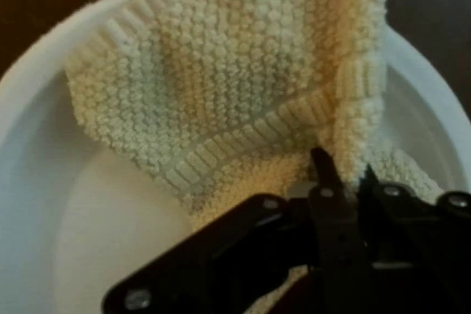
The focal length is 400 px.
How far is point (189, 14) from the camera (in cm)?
14.6
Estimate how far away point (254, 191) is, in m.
0.174
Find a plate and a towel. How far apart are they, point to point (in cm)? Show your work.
Plate: at (34, 275), depth ~ 18.0 cm
Towel: at (226, 76), depth ~ 15.5 cm
Difference in the image plane ~ 12.3 cm
Depth difference = 18.0 - 15.5 = 2.5 cm
Straight-line distance = sqrt(difference in the image plane**2 + depth difference**2) = sqrt(12.3**2 + 2.5**2) = 12.6 cm
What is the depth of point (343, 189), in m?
0.134
